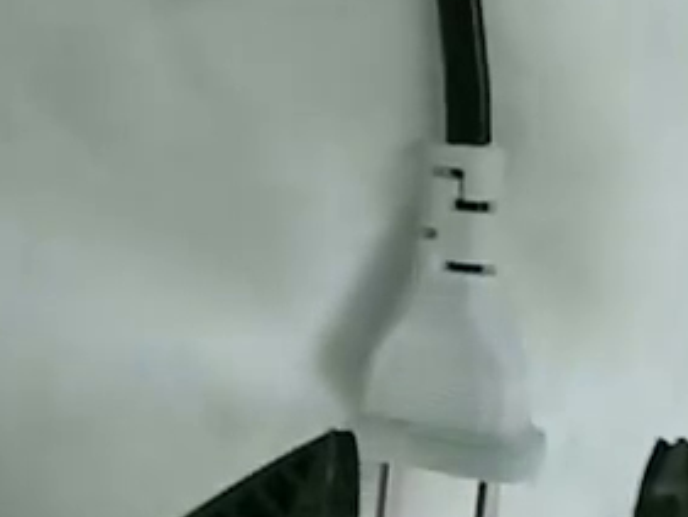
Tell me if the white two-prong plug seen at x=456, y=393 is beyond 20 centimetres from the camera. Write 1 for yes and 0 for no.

0

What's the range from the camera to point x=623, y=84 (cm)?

13.0 centimetres

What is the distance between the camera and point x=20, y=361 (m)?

0.147 metres

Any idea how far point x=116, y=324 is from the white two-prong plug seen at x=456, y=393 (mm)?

45 millimetres

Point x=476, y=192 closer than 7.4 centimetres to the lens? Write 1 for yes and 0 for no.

0

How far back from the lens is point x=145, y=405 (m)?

0.147 metres

